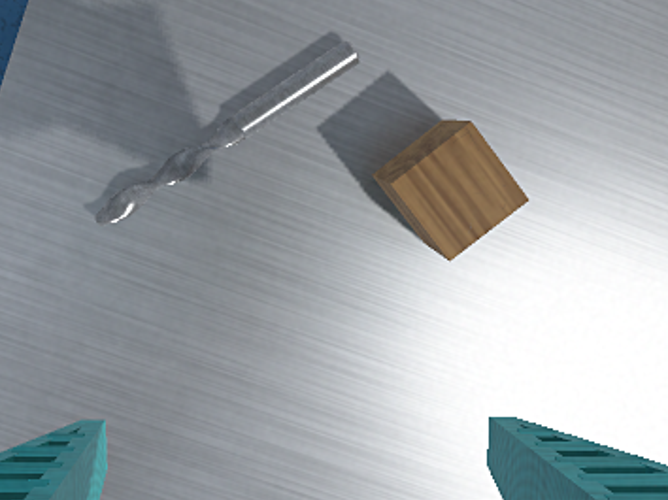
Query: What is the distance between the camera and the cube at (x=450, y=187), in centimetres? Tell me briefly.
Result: The cube at (x=450, y=187) is at a depth of 19.9 centimeters.
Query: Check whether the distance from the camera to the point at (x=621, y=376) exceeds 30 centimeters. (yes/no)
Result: no
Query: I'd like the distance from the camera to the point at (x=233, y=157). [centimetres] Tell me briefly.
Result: Relative to the camera, the point at (x=233, y=157) sits at a depth of 21.6 centimeters.
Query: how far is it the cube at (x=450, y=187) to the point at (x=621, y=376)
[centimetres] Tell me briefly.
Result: Taking depth into account, the cube at (x=450, y=187) and the point at (x=621, y=376) are 9.2 centimeters apart.
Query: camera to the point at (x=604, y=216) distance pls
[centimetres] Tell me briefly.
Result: The point at (x=604, y=216) has a depth from the camera of 23.5 centimeters.
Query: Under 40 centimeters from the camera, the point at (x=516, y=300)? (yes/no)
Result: yes
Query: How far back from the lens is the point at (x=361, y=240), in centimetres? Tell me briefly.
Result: From where the picture was taken, the point at (x=361, y=240) is about 22.6 centimeters away.
